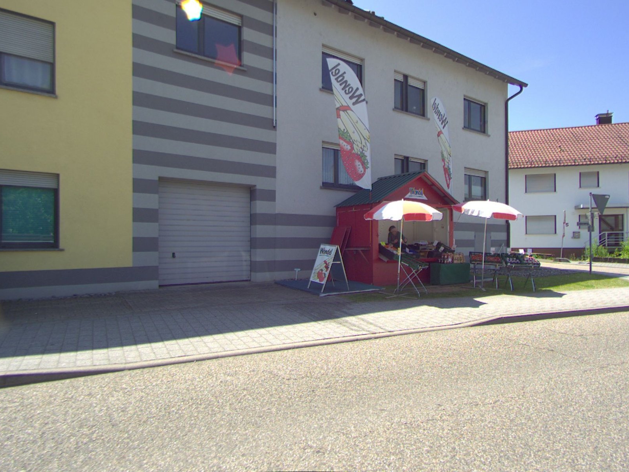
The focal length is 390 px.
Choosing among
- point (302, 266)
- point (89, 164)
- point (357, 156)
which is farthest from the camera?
point (302, 266)

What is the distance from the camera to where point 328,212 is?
37.7 feet

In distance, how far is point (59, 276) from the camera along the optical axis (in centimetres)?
755

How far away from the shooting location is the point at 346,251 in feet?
33.8

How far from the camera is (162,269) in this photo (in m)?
9.08

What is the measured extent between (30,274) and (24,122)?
2.77 metres

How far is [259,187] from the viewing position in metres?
10.2

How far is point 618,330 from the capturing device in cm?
629

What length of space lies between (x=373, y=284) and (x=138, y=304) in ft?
17.3

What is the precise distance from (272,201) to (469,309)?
5.60 meters

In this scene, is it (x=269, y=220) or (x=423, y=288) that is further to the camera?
(x=269, y=220)

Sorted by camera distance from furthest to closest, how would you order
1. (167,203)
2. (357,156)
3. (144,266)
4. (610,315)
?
(357,156)
(167,203)
(144,266)
(610,315)

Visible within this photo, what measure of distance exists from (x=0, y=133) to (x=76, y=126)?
1.27m

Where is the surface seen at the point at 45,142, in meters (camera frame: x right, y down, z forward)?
(-5.26, -1.75, 7.49)

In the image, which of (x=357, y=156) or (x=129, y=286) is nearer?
(x=129, y=286)

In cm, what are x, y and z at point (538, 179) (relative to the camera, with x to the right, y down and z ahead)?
(1538, -373, 2687)

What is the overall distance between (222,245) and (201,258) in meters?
0.65

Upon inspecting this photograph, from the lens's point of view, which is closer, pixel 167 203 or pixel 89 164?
pixel 89 164

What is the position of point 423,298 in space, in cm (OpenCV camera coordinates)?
(230, 128, 823)

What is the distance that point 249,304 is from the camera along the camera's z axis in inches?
275

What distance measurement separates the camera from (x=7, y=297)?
7.07m

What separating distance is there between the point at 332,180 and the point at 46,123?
723 centimetres

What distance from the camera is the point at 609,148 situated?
2610 centimetres
